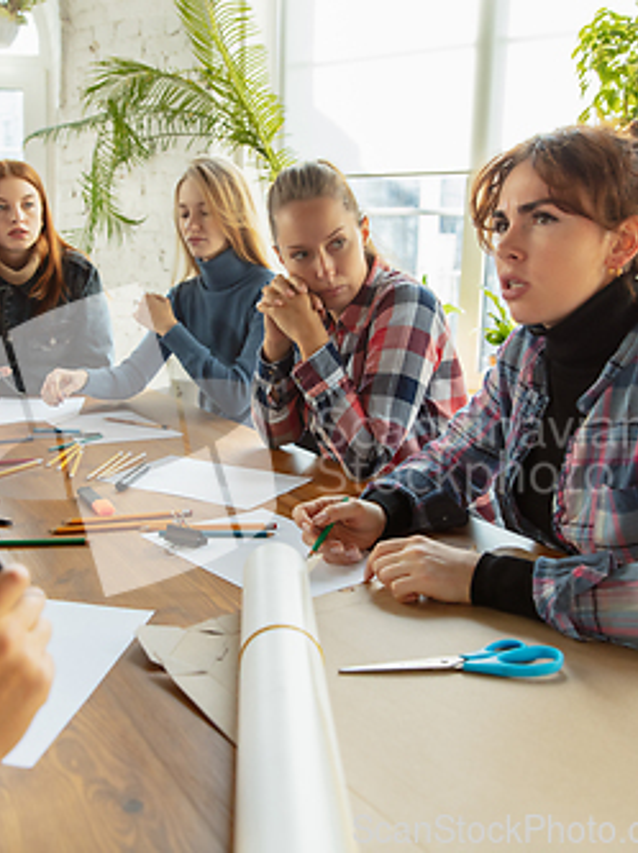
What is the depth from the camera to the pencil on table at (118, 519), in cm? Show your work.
Edge pixels: (62, 523), (191, 513)
Physical span across the view: about 17.8 cm
Apparent span = sqrt((191 - 62)^2 + (523 - 513)^2) = 129 px
Focal length: about 810 px
Depth = focal length * physical span / apparent span = 810 * 17.8 / 129 = 111.8 cm
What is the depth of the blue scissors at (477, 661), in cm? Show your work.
Edge pixels: (338, 670), (561, 668)
Physical span across the view: about 19.4 cm
Apparent span = sqrt((561 - 338)^2 + (670 - 668)^2) = 223 px
Depth = focal length * physical span / apparent span = 810 * 19.4 / 223 = 70.5 cm
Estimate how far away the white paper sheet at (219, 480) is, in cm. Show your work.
Edge pixels: (130, 484), (307, 478)
Physical span across the view: about 28.9 cm
Apparent span = sqrt((307 - 130)^2 + (484 - 478)^2) = 177 px
Depth = focal length * physical span / apparent span = 810 * 28.9 / 177 = 132.3 cm
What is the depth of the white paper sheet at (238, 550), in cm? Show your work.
Edge pixels: (143, 537), (364, 561)
Physical span across the view: about 26.5 cm
Apparent span = sqrt((364 - 143)^2 + (561 - 537)^2) = 222 px
Depth = focal length * physical span / apparent span = 810 * 26.5 / 222 = 96.7 cm
